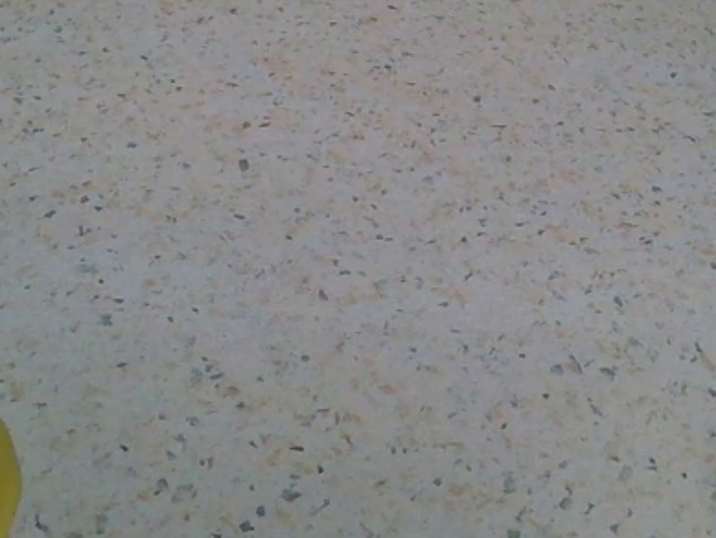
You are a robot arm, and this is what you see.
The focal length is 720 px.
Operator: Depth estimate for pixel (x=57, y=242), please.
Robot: 21.1 centimeters
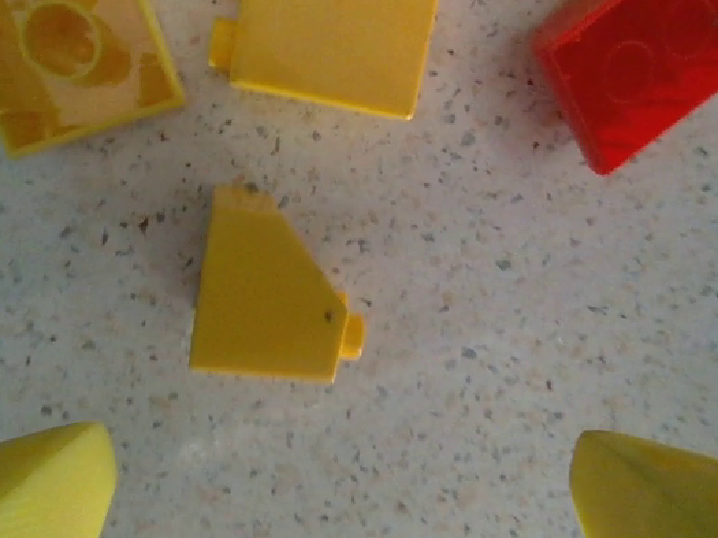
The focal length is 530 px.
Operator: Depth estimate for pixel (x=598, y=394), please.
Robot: 16.6 centimeters
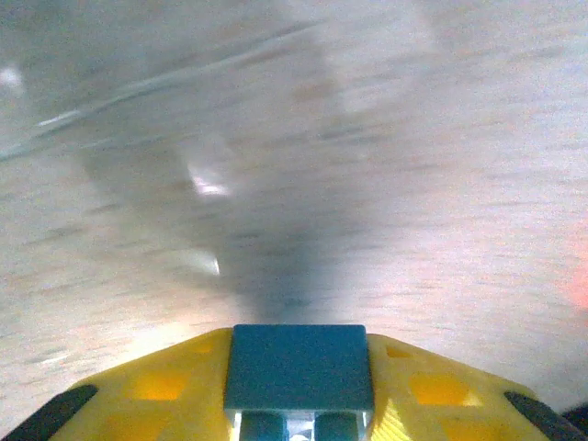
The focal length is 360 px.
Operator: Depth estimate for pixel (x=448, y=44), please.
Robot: 6.3 centimeters
